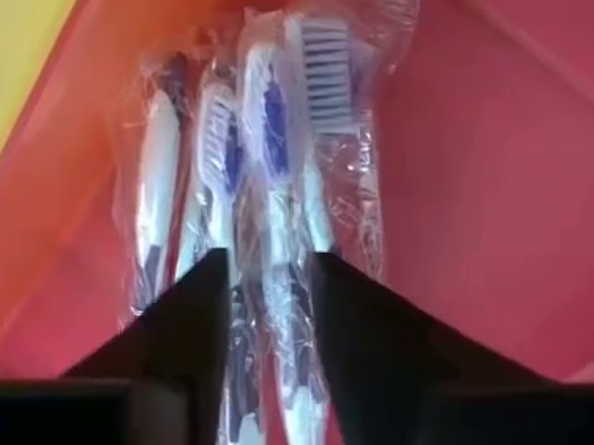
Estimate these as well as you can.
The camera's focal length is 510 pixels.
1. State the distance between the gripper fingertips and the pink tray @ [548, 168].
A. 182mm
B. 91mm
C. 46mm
B
